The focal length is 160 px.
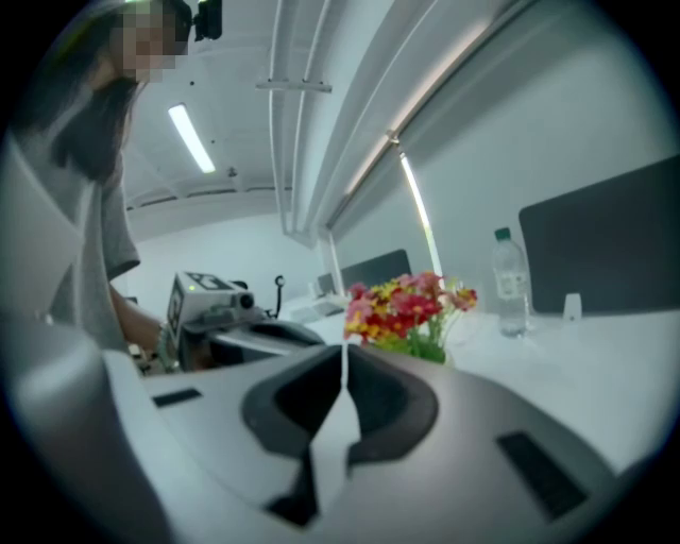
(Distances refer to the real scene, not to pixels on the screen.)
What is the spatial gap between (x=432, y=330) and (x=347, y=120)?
4.291 ft

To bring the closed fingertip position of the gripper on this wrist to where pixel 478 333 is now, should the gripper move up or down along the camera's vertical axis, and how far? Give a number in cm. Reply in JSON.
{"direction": "down", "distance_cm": 9.2}

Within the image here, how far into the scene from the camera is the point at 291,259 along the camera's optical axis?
316.2 cm

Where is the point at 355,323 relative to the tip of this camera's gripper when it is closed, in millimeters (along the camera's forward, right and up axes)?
(45, 19, -1)

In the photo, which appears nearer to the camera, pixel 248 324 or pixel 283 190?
pixel 248 324

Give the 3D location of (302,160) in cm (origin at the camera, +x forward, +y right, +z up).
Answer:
(134.0, -39.1, 102.5)

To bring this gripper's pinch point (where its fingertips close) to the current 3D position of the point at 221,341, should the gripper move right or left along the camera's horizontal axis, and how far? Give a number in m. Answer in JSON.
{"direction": "left", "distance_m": 0.087}

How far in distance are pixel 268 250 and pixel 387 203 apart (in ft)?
8.808

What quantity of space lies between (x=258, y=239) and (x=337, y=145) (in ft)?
8.515

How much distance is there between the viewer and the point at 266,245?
10.042ft

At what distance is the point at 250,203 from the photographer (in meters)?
3.095

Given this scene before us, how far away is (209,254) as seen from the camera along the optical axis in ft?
8.865

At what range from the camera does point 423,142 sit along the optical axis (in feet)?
2.212

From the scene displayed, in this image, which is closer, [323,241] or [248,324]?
[248,324]

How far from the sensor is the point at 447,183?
633 millimetres

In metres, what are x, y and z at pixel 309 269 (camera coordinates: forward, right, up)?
(3.232, -0.685, -0.021)

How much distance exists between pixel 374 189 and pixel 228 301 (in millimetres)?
1313

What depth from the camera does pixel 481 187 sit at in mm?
485

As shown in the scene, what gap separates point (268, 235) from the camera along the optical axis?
310.5cm

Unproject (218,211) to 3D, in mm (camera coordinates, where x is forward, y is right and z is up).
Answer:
(2862, -2711, 1225)

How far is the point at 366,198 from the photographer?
136.1cm

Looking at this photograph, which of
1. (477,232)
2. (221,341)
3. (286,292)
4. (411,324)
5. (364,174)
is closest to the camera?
(221,341)

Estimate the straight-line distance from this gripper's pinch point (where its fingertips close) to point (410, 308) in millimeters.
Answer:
77

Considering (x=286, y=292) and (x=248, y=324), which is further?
(x=286, y=292)

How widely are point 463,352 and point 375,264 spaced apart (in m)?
0.611

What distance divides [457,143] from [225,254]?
12.076 feet

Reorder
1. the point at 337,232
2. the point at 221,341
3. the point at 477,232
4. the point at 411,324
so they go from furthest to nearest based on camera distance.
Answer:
the point at 337,232
the point at 477,232
the point at 411,324
the point at 221,341
